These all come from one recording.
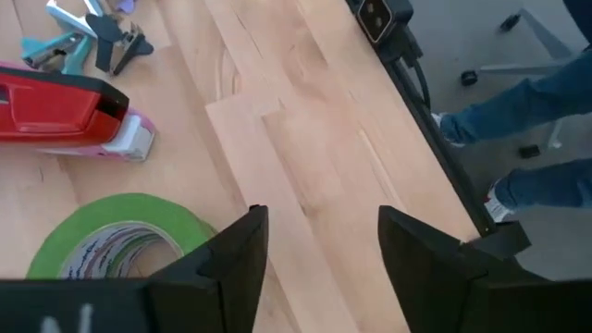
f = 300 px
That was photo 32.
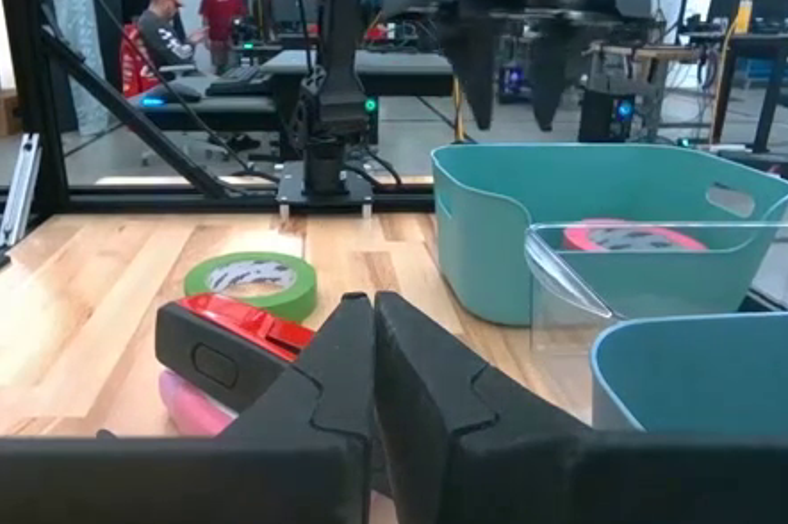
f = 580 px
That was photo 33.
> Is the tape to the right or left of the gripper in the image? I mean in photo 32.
left
